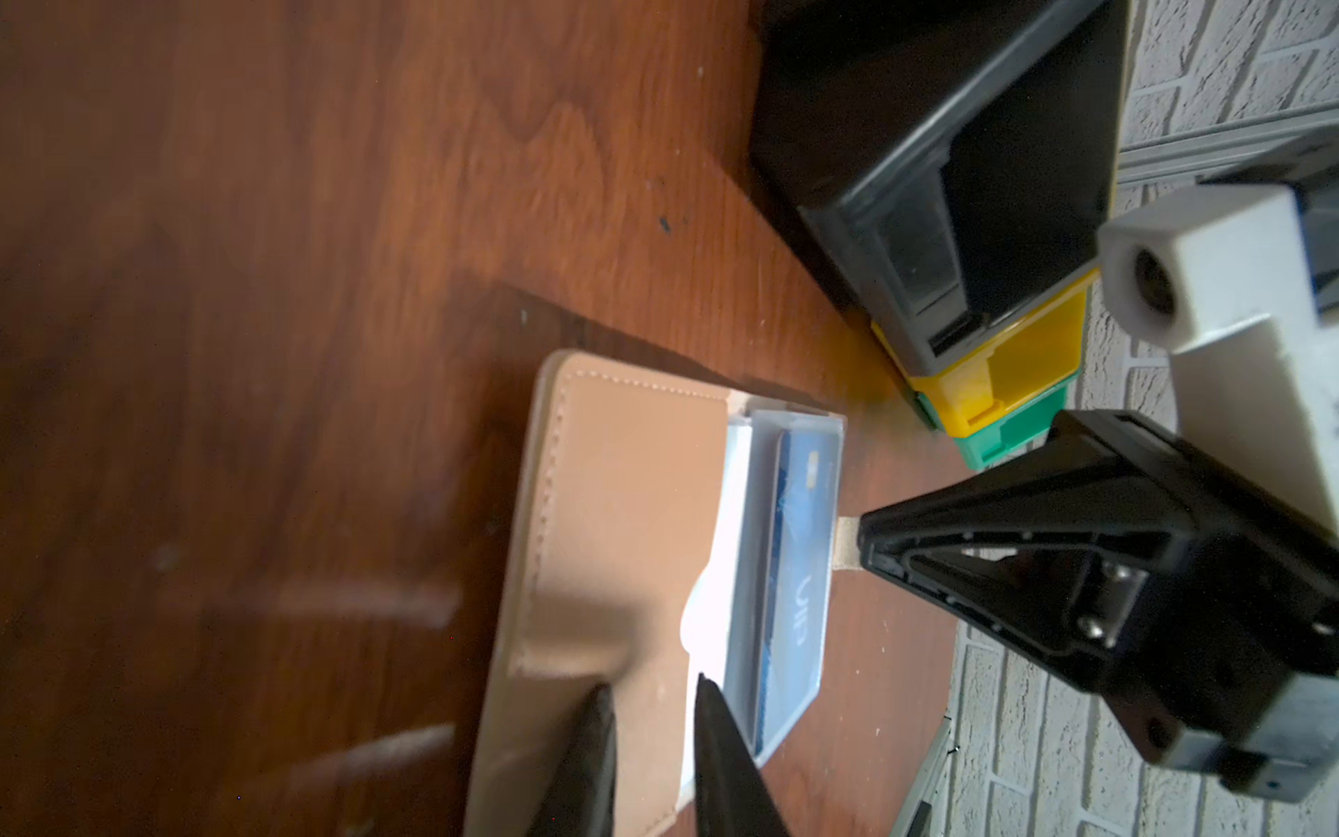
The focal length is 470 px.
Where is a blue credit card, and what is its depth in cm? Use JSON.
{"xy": [806, 448], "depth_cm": 15.7}
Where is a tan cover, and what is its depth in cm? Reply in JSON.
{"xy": [625, 443], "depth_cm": 9.0}
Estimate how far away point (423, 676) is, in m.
0.071
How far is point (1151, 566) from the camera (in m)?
0.128
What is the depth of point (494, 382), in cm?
7.6
